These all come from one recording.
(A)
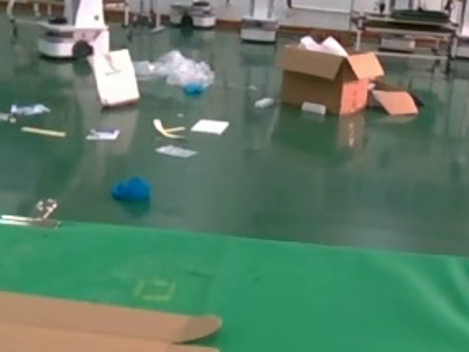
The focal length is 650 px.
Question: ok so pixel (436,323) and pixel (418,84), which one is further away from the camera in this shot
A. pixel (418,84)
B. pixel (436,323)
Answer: A.

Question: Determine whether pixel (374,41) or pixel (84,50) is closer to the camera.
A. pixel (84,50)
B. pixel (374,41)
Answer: A.

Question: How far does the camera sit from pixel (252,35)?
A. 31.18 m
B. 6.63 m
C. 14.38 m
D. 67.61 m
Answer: B.

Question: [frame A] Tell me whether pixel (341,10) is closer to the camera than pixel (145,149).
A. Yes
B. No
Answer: B.

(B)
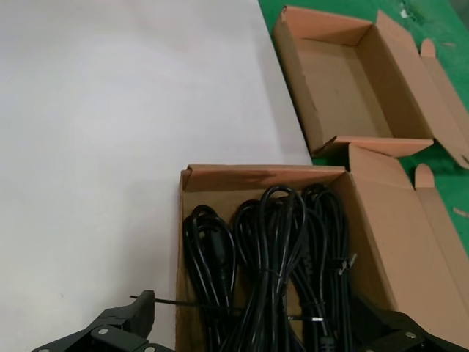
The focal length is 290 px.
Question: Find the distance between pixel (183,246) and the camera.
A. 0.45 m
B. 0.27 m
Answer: B.

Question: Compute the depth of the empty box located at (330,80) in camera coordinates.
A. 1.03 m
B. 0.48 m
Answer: B.

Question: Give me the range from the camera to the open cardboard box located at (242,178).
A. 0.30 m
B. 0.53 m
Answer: A.

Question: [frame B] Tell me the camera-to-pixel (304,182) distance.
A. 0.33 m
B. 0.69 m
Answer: A.

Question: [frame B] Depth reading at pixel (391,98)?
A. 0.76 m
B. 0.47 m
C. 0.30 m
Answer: B.

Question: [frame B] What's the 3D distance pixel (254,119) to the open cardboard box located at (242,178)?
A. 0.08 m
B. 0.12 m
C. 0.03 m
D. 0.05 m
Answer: B.

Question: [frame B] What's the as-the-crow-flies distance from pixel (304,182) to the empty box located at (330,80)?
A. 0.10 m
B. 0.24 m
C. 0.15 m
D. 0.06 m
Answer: B.

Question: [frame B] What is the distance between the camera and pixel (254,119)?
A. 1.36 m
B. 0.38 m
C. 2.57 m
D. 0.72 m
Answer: B.

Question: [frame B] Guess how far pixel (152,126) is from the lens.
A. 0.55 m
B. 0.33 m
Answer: B.

